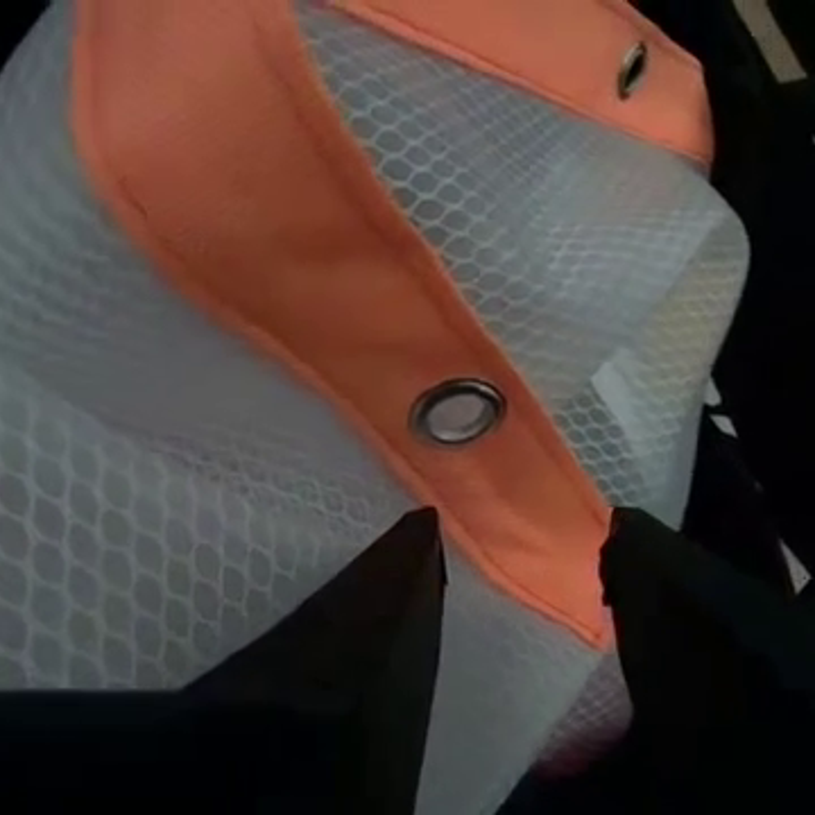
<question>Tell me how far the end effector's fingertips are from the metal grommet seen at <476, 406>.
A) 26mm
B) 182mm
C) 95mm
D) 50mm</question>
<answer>A)</answer>
